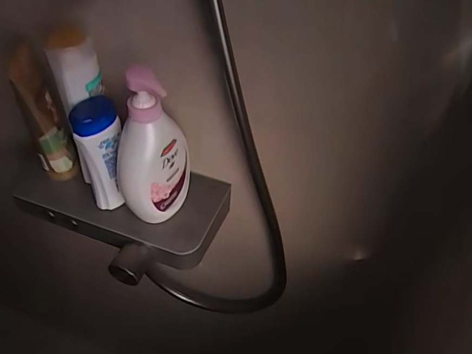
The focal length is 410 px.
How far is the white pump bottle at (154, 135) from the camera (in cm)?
49.0
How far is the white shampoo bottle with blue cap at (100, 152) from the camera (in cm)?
52.0
